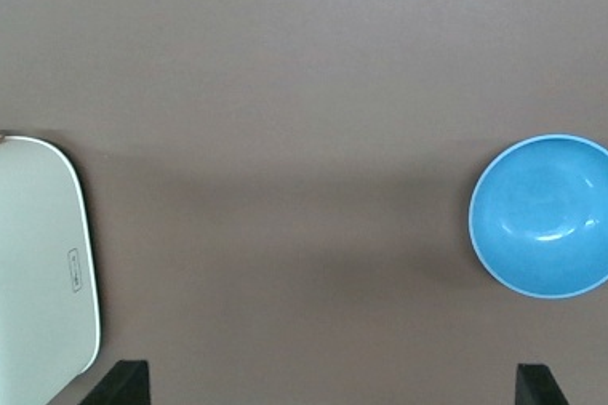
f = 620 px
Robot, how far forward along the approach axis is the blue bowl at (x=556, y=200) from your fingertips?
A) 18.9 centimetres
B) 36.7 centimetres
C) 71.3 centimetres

B) 36.7 centimetres

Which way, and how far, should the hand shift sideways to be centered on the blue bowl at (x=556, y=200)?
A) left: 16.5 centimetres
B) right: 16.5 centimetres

B) right: 16.5 centimetres

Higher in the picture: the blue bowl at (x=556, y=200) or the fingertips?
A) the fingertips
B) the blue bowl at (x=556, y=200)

B) the blue bowl at (x=556, y=200)

